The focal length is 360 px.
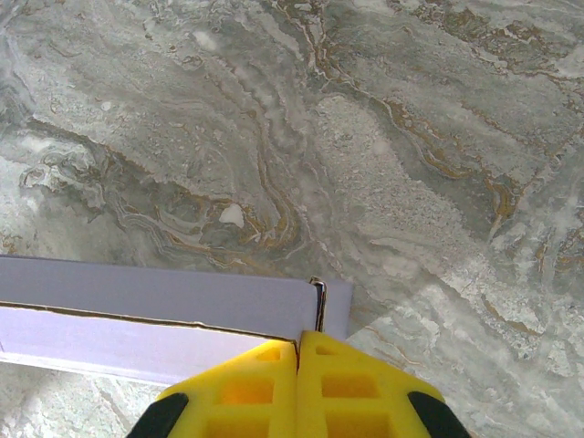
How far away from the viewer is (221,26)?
13.33 inches

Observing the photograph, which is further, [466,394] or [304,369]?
[466,394]

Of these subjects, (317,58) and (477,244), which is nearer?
(477,244)

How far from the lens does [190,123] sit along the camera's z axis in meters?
0.32

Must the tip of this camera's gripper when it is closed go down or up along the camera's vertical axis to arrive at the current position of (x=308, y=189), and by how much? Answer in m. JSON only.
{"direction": "up", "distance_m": 0.059}

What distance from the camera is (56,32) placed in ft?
1.26

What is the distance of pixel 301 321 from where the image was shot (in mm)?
110

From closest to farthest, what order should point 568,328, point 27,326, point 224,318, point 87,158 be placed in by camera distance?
point 224,318
point 27,326
point 568,328
point 87,158

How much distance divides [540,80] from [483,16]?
0.07 meters

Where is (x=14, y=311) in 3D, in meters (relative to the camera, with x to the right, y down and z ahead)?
(-0.108, 0.036, 0.137)

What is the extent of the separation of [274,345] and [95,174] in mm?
307

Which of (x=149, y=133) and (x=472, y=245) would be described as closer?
(x=472, y=245)

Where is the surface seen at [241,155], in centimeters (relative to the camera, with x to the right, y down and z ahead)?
(-4.3, -5.3, 29.8)

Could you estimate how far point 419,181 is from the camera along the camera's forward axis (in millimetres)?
262

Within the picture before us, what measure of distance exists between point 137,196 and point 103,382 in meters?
0.15

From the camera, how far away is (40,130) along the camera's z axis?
1.157 ft

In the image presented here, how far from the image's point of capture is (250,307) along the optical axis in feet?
0.38

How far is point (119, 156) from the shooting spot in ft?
1.06

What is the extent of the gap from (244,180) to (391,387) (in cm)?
24.2

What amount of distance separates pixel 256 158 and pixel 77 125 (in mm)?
192

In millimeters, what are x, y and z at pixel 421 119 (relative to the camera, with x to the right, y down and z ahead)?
(99, -77, 274)

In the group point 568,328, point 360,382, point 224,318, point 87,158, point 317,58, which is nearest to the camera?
point 360,382

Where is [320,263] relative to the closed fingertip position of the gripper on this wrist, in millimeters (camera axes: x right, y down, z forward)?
(19, -3, 168)

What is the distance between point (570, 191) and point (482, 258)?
75 millimetres

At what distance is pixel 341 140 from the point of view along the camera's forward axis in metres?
0.28

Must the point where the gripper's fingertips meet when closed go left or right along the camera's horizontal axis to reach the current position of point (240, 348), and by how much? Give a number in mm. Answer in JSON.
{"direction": "left", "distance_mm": 18}

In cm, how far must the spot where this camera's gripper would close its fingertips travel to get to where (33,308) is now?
10.4
